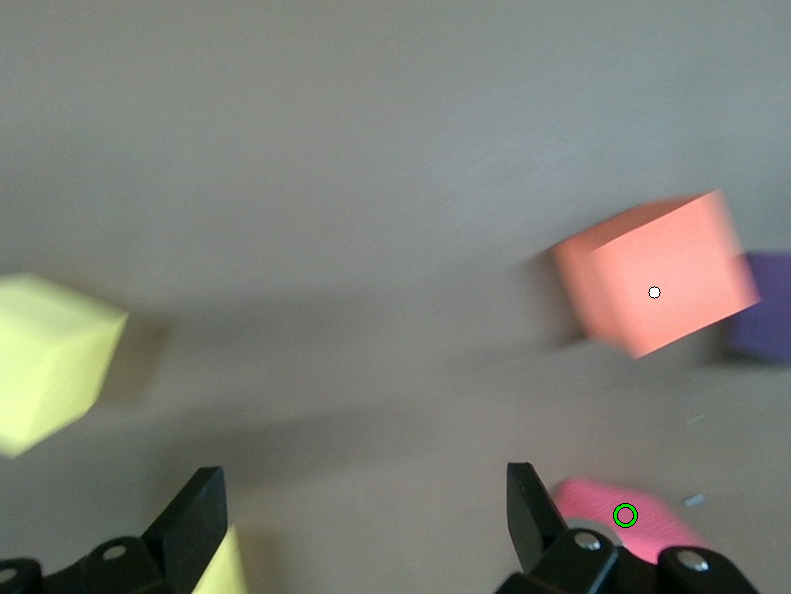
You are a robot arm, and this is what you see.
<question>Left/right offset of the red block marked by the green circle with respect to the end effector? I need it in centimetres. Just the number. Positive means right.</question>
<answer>+14.6</answer>
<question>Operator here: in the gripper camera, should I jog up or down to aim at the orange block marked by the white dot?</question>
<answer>up</answer>
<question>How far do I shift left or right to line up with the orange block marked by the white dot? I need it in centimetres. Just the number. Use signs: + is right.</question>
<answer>+14.1</answer>
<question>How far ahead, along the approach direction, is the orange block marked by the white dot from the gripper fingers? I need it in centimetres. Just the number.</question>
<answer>8.2</answer>
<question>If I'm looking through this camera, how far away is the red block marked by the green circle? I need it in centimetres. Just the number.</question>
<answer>28.0</answer>
